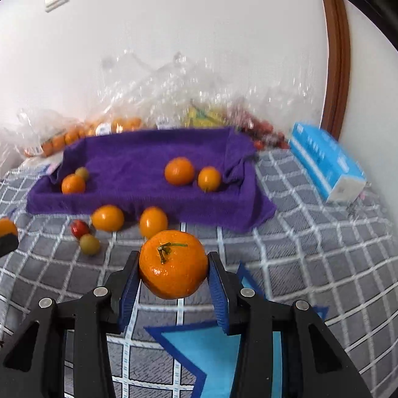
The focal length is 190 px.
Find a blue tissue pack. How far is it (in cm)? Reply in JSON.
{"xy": [327, 166], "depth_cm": 21.0}
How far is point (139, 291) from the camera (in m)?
0.169
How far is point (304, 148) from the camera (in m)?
0.264
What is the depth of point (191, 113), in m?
0.373
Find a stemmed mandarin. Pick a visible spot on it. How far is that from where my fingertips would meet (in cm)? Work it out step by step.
Where the fingertips would meet: pixel (175, 260), depth ≈ 12.9 cm
Stemmed mandarin: pixel (173, 265), depth ≈ 9.5 cm
Forward = object depth − fingertip depth = 9.5 − 12.9 = -3.4 cm
Right of the fingertips ≈ -0.2 cm
Down from the fingertips ≈ -0.7 cm
Total distance = √(forward² + right² + down²) = √((-3.4)² + (-0.2)² + (-0.7)²) = 3.5 cm
